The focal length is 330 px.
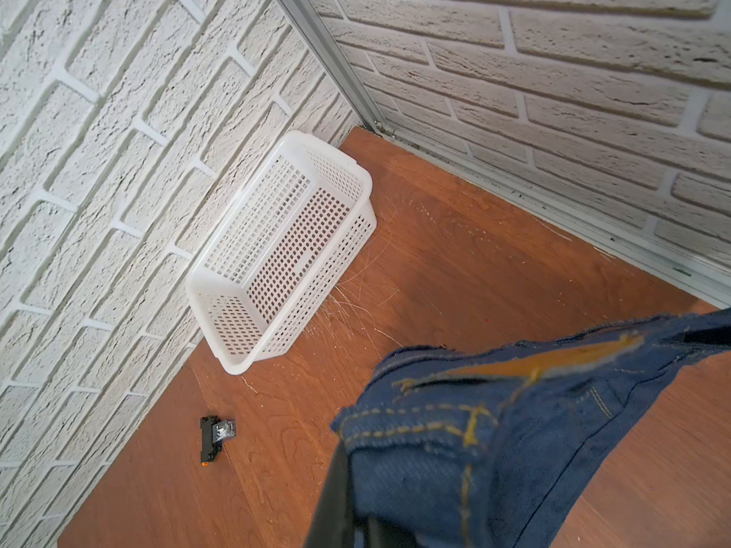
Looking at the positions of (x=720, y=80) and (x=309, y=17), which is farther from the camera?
(x=309, y=17)

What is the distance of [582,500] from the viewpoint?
1.107 feet

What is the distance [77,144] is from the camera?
1.447ft

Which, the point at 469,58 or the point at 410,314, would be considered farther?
the point at 410,314

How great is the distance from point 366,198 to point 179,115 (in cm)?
31.4

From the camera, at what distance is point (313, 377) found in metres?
0.54

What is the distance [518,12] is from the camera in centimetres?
27.3

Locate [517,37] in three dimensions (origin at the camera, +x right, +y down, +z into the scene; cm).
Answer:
(13.4, -19.6, 29.3)

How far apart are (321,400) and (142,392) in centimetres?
45.1

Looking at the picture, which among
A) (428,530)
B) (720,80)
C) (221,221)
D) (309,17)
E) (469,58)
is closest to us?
(428,530)

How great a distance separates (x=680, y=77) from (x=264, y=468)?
64.4cm

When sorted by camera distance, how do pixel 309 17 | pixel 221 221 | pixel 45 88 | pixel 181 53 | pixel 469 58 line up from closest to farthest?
pixel 469 58, pixel 45 88, pixel 181 53, pixel 309 17, pixel 221 221

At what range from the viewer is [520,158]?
464mm

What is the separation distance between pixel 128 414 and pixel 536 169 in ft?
2.93

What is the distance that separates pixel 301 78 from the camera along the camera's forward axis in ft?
1.92

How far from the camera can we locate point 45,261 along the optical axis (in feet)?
1.58

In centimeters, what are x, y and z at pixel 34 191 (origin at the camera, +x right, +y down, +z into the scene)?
(-44.8, -10.5, 43.7)

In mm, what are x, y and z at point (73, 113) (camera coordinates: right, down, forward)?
(-382, -197, 423)

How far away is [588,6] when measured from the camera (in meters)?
0.23

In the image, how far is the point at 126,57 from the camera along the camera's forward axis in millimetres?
428

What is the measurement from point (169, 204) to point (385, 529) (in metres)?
0.61

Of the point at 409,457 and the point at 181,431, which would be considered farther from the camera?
the point at 181,431

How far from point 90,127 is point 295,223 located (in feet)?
1.11
